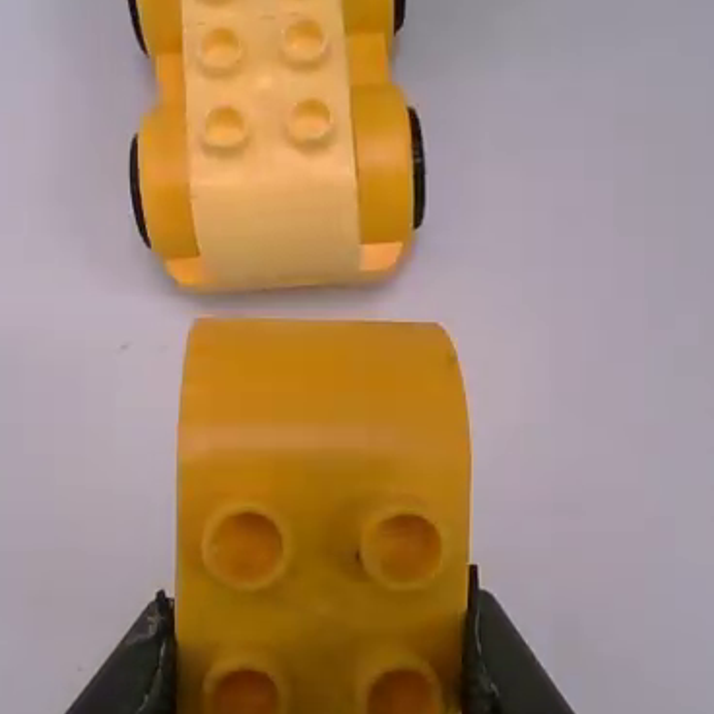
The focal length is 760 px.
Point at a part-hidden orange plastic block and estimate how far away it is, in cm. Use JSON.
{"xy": [324, 433], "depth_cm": 8.2}
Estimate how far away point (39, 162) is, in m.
0.19
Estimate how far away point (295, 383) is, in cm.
8.5
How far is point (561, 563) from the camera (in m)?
0.17
